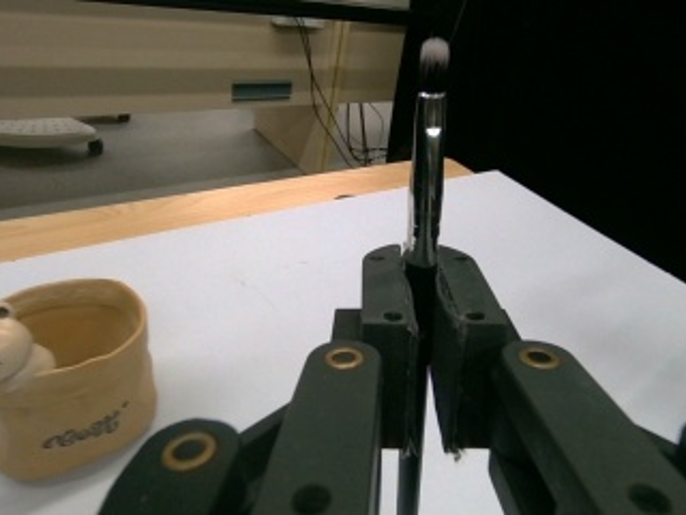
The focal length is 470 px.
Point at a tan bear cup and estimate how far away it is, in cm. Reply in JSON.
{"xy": [33, 383], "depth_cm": 20.4}
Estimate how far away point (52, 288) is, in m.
0.249
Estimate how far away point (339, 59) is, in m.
1.635
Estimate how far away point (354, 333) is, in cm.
8.7
